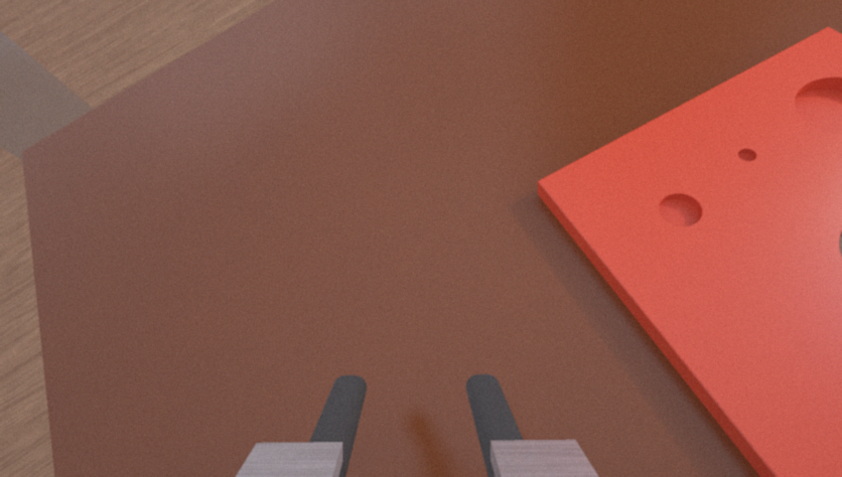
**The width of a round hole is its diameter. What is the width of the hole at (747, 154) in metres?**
About 0.008 metres

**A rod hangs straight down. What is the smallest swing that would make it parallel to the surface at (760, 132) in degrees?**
About 90 deg

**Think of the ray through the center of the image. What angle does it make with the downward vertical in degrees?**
About 31 deg

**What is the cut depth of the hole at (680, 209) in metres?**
About 0.006 metres

